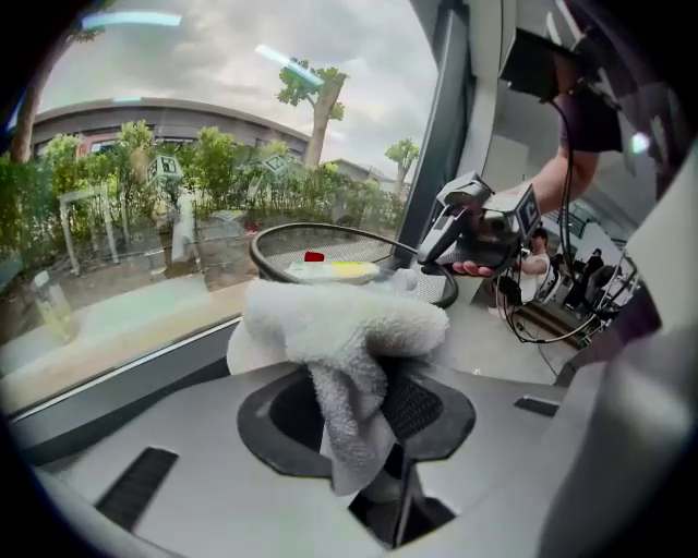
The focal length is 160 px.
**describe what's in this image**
Wrist-camera view of a fluffy white cloth at a gripper beside a big window, with a round black-rimmed mesh item behind it, someone's arm near a handheld device on the right, and trees and a building outside.

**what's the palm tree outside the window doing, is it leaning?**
not a palm, just leafy trees with cut-back tops

**distance camera pixel (377, 231)**
0.735 m

**So which is further, pixel (429, 242) or pixel (333, 355)?**
pixel (429, 242)

**How far does the camera sit from pixel (424, 166)?**
0.715 m

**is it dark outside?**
No, it's daylight with a cloudy sky.

**Need depth of the cloth at (337, 332) from the camera.**
0.079 m

